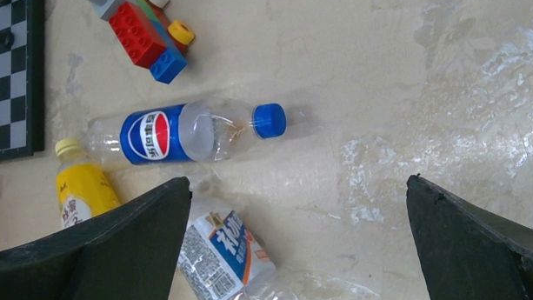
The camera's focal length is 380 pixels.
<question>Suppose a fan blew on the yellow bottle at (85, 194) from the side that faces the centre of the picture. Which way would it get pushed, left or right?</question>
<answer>left</answer>
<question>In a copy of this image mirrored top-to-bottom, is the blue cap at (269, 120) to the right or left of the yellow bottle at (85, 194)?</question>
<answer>right</answer>
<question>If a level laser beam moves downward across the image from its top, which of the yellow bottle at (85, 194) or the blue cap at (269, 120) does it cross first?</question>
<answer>the blue cap</answer>
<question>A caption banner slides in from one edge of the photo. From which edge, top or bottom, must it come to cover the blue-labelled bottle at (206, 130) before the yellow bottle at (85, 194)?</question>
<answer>top</answer>
